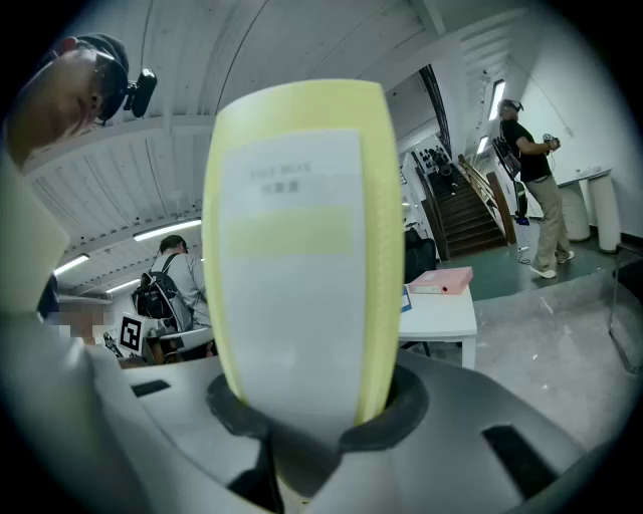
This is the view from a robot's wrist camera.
Say the depth of the point at (440, 334).
A: 59.7 cm
B: 42.5 cm
C: 30.3 cm
Answer: B
Find out if the point at (427, 168) is farther than 300 cm from the camera
A: No
B: Yes
Answer: B
What's the distance to the point at (412, 321) from the camera position?
A: 57.0 cm
B: 26.3 cm
Answer: A
If I'm looking through this camera, how far away is the point at (412, 172)?
A: 319.8 cm
B: 196.4 cm
C: 520.7 cm
Answer: A
